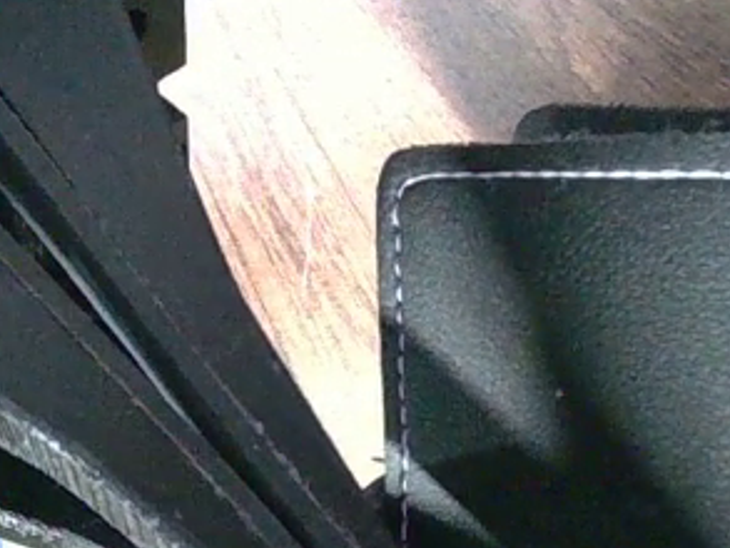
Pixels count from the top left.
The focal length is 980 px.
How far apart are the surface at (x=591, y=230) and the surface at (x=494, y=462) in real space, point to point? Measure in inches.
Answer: Measured in 3D, the distance from the surface at (x=591, y=230) to the surface at (x=494, y=462) is 1.1 in.
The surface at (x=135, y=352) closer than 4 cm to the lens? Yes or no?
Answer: no
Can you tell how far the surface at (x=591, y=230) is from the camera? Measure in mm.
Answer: The surface at (x=591, y=230) has a depth from the camera of 90 mm.
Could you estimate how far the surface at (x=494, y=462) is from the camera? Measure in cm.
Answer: From the viewpoint of this photo, the surface at (x=494, y=462) is 10.3 cm away.
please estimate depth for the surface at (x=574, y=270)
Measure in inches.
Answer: The distance from the camera to the surface at (x=574, y=270) is 3.6 in.
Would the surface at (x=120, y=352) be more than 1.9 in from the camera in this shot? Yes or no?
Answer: yes
